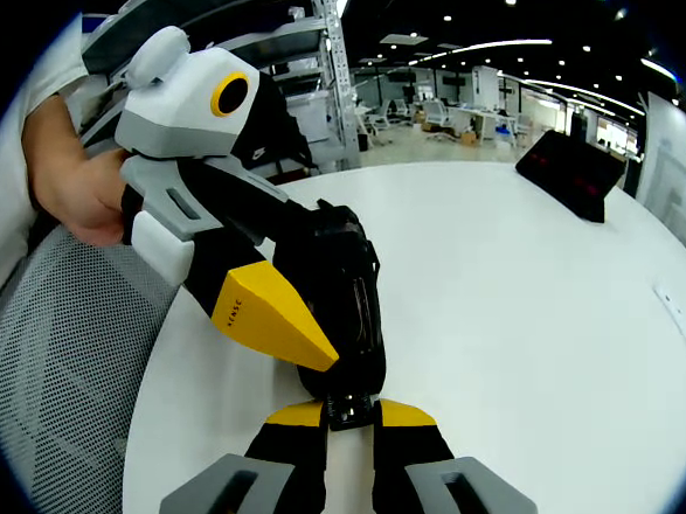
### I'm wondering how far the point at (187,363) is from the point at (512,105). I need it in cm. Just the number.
596.3

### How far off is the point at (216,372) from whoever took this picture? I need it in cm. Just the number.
14.6

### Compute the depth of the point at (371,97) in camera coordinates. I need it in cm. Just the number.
463.3

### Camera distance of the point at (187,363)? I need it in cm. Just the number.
15.3

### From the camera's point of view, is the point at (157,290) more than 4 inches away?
yes

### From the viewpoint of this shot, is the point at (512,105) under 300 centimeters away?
no

